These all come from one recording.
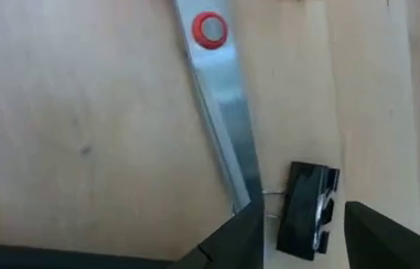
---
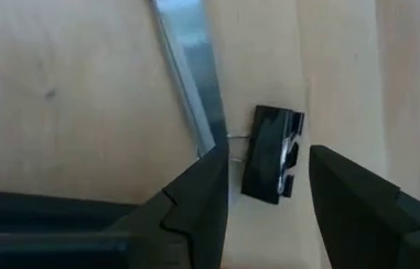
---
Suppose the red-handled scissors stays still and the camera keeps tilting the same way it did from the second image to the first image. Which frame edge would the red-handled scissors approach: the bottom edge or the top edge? The bottom edge
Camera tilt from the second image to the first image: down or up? Up
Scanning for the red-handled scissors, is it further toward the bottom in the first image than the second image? Yes
